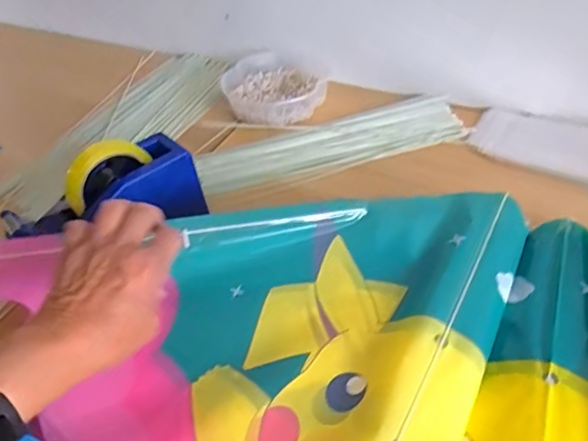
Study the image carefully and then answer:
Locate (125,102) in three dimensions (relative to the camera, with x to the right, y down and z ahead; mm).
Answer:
(-266, -187, 897)

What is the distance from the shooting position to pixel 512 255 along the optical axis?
1.812 feet

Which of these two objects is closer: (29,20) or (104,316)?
(104,316)

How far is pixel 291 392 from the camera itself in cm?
45.8

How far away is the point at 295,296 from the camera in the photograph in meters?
0.533

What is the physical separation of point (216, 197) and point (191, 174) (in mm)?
73

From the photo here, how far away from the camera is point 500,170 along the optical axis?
0.714 m

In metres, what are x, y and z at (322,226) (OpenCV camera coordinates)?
(0.028, 0.006, 0.566)

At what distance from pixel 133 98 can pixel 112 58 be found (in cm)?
47.5

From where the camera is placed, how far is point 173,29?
1.734m

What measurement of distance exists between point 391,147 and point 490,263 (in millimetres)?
266

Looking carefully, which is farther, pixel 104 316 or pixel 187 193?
pixel 187 193

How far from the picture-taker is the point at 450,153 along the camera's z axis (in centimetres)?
73.8

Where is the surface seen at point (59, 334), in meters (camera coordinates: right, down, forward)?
(-0.146, 0.071, 0.352)

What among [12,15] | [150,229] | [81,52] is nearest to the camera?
[150,229]

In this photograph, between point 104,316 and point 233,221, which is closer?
point 104,316

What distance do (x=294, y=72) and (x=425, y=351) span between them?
56.4 cm

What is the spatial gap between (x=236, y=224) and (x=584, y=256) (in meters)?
0.347

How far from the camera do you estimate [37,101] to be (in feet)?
4.262

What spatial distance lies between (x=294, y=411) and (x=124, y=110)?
0.603 m

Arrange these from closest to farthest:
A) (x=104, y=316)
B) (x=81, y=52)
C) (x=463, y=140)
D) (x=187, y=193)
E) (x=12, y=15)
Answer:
(x=104, y=316) → (x=187, y=193) → (x=463, y=140) → (x=81, y=52) → (x=12, y=15)

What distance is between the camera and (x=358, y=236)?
563mm

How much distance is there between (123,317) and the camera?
0.369 meters
